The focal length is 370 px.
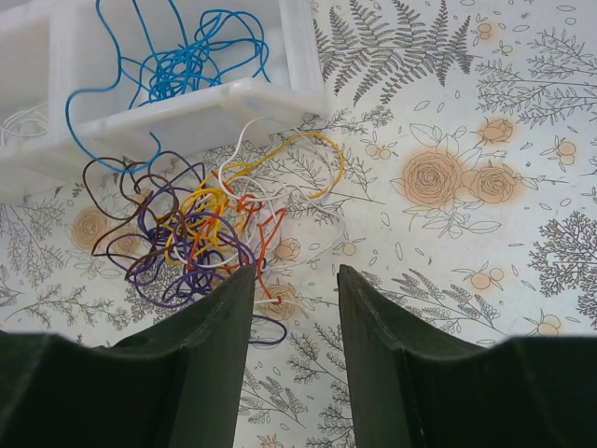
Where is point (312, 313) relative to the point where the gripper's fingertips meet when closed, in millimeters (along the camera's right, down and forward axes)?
(11, 42, 113)

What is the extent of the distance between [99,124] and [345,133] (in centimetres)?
17.4

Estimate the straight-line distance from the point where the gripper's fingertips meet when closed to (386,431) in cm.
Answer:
8.3

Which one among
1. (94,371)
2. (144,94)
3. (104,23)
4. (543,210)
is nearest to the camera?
(94,371)

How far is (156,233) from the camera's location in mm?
279

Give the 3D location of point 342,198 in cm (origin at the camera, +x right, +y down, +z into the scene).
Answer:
(3.3, -2.2, 27.4)

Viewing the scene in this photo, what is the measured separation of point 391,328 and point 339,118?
0.231m

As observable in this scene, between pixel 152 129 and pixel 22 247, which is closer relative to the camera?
pixel 152 129

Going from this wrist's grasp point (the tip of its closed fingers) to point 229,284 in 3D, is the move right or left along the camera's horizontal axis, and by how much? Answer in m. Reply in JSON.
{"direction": "left", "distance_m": 0.021}

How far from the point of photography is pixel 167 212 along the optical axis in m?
0.307

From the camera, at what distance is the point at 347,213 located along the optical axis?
0.271m

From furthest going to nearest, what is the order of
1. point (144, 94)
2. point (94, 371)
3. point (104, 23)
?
point (144, 94)
point (104, 23)
point (94, 371)

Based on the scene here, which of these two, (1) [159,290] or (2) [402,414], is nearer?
(2) [402,414]

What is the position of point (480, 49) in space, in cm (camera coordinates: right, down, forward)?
(13.6, -13.4, 27.1)

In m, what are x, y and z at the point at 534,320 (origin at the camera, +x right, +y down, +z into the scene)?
(0.148, 0.058, 0.228)

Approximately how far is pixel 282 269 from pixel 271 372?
0.074 meters

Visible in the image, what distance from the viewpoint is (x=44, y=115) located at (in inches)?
14.23

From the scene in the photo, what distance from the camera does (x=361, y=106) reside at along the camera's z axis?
0.284m

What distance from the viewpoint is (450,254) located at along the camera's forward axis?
0.813 feet

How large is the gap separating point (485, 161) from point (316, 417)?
21.2 cm

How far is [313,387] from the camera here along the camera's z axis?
0.252 metres

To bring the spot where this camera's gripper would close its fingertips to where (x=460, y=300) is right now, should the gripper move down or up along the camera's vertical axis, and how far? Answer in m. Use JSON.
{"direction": "down", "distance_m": 0.028}

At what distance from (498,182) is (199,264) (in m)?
0.221

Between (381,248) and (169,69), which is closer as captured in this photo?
(381,248)

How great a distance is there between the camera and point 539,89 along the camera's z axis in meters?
0.255

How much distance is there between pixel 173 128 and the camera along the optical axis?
0.254 m

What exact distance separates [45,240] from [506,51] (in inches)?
16.40
